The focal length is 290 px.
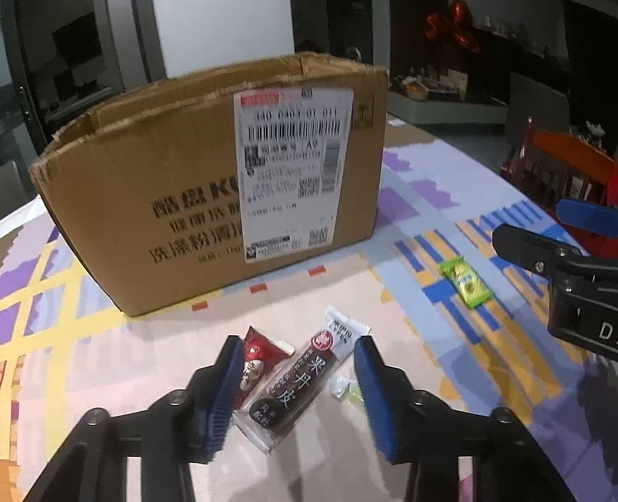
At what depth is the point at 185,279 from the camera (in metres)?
0.21

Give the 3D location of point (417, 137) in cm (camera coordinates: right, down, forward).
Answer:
(19.0, -20.2, 46.2)

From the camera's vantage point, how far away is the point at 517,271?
9.04 inches

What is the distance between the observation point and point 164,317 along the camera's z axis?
21.3 cm

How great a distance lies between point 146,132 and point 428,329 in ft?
0.73

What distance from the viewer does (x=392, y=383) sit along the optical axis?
8.5 cm

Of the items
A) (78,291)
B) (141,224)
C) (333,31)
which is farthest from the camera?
(333,31)

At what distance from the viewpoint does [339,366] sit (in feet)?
0.59

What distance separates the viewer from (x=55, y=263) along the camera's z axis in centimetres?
27.3

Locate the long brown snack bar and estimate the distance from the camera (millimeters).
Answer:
(289, 385), 155 millimeters

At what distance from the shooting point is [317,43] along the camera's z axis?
116.00 inches

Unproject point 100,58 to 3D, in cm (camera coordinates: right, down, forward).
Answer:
(-231.6, -224.8, 212.9)

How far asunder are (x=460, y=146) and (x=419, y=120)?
1.573 ft

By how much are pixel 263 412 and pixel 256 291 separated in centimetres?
10.5

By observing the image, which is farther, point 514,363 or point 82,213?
point 514,363

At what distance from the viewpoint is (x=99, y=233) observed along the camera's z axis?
0.15 metres

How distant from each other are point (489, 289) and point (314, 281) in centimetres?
15.4

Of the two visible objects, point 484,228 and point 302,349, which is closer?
point 302,349
